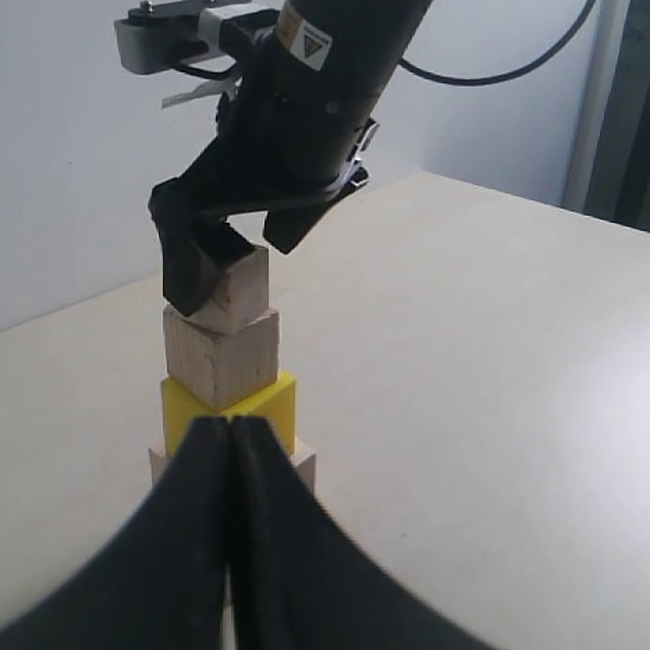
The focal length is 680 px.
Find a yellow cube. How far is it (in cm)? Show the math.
Position in the image: (273, 402)
Opposite edges: (163, 414), (294, 413)
Size in the image = √((294 - 163)² + (414 - 413)²) = 131 px
Physical size ≈ 8.1 cm
Depth = focal length · physical size / size in the image = 680 · 8.1 / 131 = 42.0 cm
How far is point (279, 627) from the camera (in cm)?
6.1
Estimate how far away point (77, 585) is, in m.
0.07
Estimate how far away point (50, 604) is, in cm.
6.5
